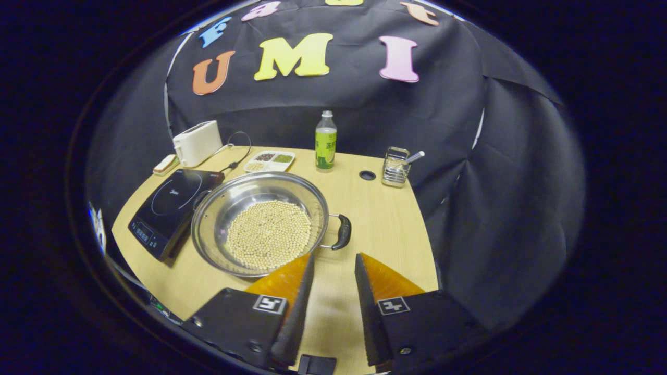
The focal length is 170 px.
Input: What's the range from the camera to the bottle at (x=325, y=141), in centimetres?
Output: 46.3 cm
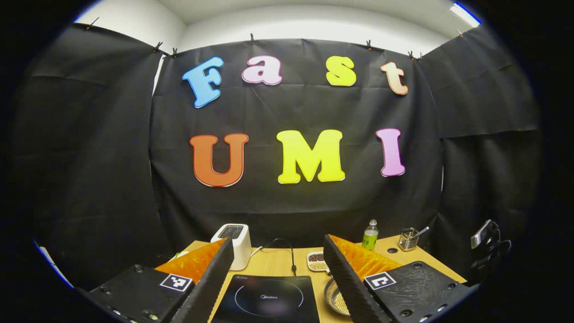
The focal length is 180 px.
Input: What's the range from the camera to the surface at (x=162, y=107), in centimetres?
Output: 80.8 cm
